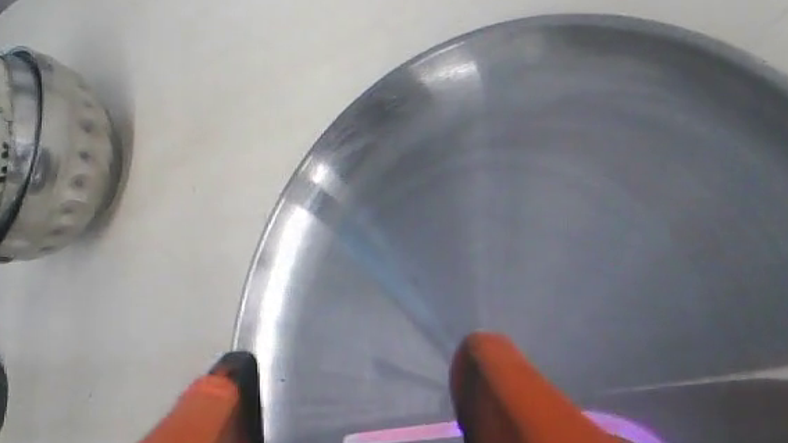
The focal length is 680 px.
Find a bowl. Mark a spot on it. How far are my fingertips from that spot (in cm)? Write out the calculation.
Where the fingertips would meet: at (364, 404), depth ≈ 12.0 cm
Bowl: at (32, 157), depth ≈ 39.1 cm
Forward = object depth − fingertip depth = 39.1 − 12.0 = 27.1 cm
Right of the fingertips ≈ -18.5 cm
Down from the fingertips ≈ -6.5 cm
Straight-line distance = √(forward² + right² + down²) = √(27.1² + (-18.5)² + (-6.5)²) = 33.5 cm
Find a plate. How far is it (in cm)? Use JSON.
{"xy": [541, 171], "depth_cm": 23.4}
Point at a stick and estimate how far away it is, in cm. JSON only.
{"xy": [400, 435], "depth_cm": 25.9}
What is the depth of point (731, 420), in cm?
18.4
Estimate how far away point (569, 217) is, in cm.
22.5
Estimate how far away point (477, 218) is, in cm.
25.0
